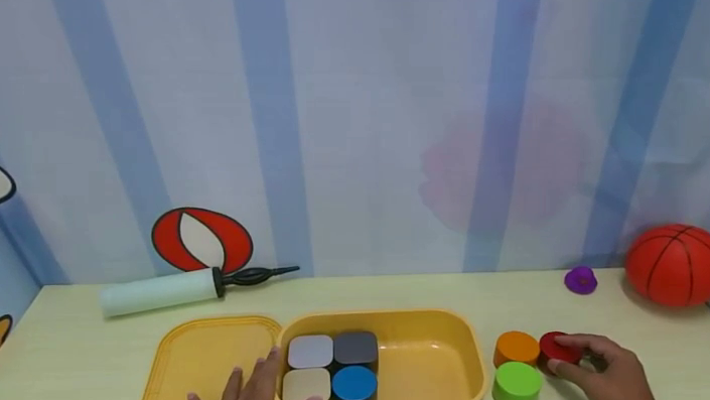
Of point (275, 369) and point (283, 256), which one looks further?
point (283, 256)

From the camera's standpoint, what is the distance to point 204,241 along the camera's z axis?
0.761m

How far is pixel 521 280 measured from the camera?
0.804m

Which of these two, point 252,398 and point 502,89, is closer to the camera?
point 252,398

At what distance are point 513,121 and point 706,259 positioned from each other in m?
0.331

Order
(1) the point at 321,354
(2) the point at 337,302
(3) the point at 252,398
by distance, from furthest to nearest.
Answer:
(2) the point at 337,302, (1) the point at 321,354, (3) the point at 252,398

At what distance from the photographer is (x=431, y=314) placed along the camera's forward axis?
2.166ft

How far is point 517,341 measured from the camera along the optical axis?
0.634 m

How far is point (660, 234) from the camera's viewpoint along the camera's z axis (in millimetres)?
702

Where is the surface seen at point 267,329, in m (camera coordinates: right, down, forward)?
(-0.118, 0.194, 0.702)

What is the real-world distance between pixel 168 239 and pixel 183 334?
0.504 ft

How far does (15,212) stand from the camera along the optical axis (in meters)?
0.729

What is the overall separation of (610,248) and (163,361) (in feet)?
2.222

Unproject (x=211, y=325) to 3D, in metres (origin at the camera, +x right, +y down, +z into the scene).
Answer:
(-0.197, 0.190, 0.712)

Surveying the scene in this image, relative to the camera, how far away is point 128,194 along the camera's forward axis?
712mm

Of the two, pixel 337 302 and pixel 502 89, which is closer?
pixel 502 89

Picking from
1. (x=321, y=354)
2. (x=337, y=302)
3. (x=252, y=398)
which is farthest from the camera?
(x=337, y=302)

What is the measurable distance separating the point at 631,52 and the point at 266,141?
464 mm

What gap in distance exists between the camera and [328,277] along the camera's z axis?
0.820m

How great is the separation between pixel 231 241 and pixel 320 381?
0.274m

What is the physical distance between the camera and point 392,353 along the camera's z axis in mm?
644

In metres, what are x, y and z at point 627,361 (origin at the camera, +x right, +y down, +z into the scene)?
(0.306, 0.200, 0.558)

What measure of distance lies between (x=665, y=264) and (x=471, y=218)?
269 mm
